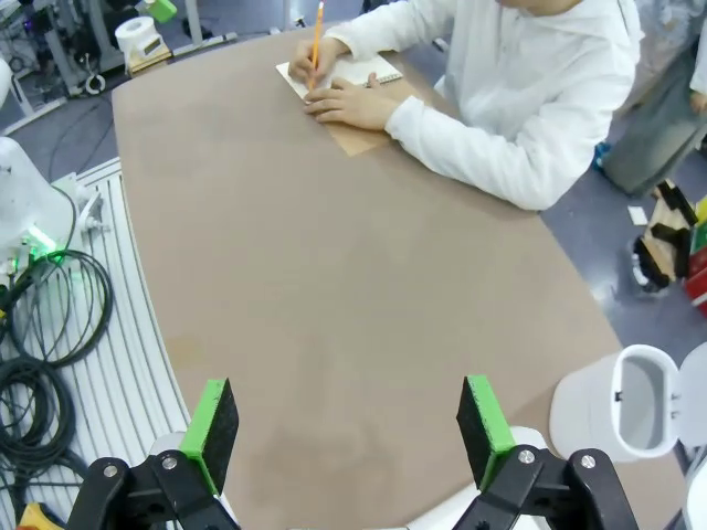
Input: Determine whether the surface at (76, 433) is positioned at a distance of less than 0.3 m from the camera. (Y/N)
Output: N
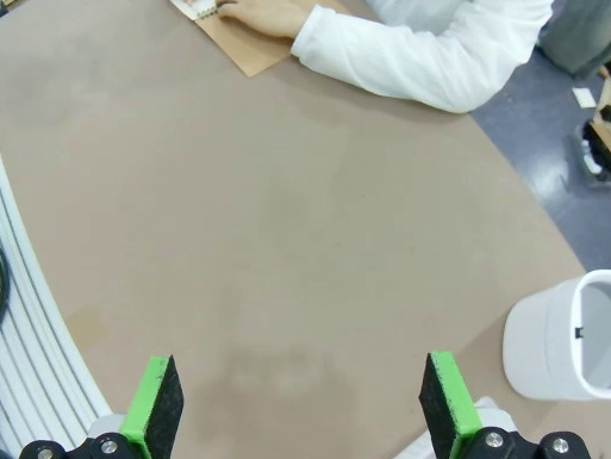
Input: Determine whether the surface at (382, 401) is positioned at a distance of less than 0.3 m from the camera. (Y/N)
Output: N
